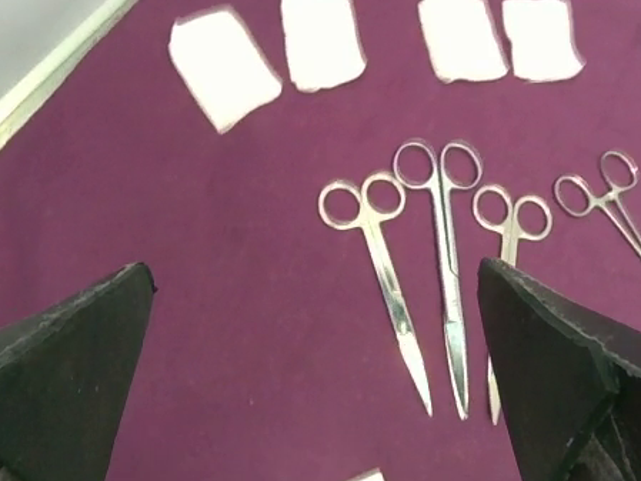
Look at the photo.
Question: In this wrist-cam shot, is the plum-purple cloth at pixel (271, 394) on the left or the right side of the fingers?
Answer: left

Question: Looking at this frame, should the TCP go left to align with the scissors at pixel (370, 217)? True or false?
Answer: false

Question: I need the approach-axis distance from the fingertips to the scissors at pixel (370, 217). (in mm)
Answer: 119 mm

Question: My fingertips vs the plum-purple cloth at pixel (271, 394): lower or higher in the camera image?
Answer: higher

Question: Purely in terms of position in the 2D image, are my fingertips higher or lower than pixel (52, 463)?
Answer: higher

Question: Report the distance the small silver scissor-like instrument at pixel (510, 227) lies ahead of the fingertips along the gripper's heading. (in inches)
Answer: 4.8 in

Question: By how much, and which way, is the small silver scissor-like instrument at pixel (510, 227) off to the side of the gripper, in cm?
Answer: right 10.9 cm

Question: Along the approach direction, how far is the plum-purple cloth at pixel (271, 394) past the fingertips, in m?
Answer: 0.025 m

